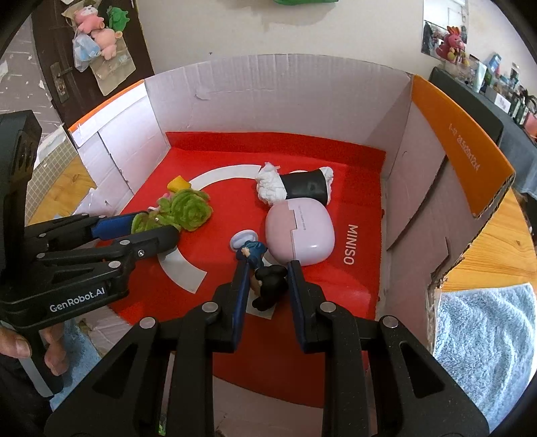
width of the pink case (centimetres) = 4.4
